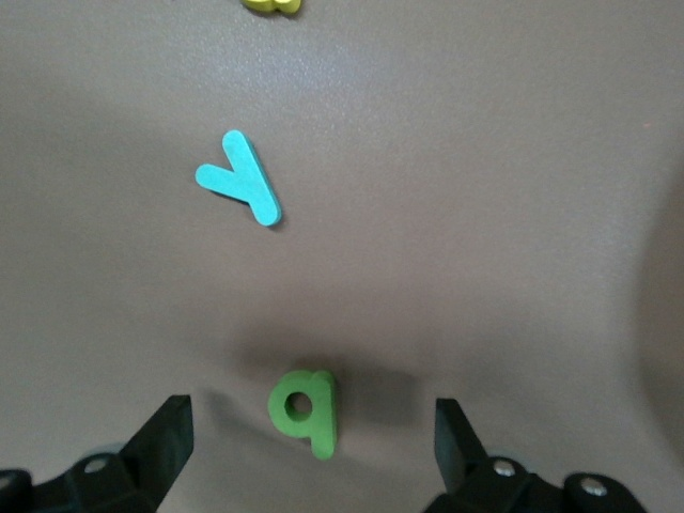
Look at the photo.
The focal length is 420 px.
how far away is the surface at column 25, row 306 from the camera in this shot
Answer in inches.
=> 6.5 inches
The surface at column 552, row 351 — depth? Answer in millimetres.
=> 152 millimetres
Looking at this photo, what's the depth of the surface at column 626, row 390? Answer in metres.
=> 0.151 metres
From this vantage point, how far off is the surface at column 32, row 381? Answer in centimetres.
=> 16.9 centimetres
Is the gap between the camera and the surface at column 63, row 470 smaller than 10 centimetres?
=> No
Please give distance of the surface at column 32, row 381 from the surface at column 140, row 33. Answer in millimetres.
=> 145 millimetres
